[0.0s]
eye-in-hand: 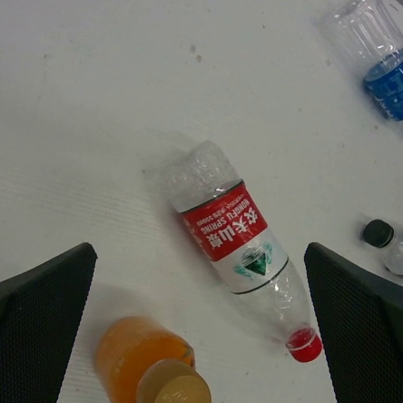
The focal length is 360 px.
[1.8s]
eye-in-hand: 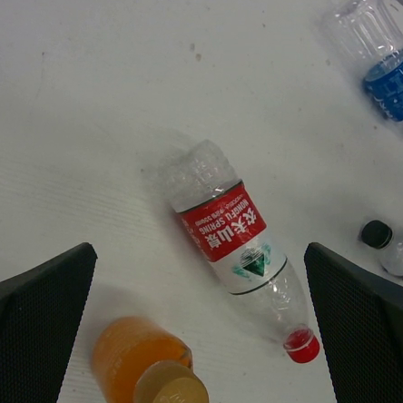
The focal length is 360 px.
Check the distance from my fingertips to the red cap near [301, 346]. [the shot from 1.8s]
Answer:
about 23.3 cm
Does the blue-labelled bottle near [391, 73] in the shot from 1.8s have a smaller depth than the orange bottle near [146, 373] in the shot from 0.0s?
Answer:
no
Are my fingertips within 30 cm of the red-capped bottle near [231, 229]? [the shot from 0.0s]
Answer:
yes
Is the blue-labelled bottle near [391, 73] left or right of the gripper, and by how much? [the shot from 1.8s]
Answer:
right by 22.2 cm
